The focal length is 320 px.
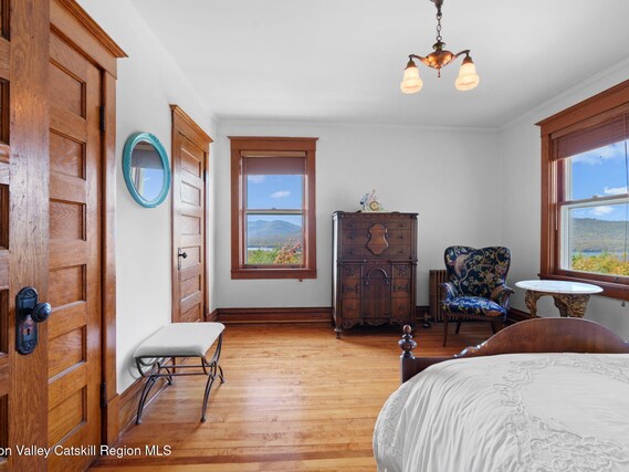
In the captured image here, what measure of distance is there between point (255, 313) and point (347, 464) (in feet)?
9.00

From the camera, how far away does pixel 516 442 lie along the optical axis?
754 mm

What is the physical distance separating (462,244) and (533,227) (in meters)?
0.86

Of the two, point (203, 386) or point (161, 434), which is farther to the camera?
point (203, 386)

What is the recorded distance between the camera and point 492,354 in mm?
1332

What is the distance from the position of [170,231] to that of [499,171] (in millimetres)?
4251

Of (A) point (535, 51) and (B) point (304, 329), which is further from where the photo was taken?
(B) point (304, 329)

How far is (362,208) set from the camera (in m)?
4.07

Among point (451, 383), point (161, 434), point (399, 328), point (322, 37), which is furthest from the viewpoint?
point (399, 328)

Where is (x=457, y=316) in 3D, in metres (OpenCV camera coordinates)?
(1.47, 0.83, 3.31)

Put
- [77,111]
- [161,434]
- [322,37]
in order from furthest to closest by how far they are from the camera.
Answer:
[322,37] → [161,434] → [77,111]

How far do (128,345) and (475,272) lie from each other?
3459 millimetres

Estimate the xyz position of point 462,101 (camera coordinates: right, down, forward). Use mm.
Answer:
(1635, -1488, 3531)

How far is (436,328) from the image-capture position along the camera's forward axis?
4.03 metres

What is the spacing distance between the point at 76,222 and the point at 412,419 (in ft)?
5.70

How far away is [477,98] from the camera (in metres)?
3.48

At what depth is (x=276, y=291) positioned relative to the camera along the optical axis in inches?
169

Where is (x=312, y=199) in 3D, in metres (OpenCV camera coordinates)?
(-0.03, -0.49, 4.28)

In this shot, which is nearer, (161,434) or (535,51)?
(161,434)

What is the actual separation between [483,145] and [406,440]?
14.3 feet

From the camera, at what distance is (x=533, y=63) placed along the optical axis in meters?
2.75

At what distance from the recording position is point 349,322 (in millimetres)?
3722

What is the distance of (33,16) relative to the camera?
103cm
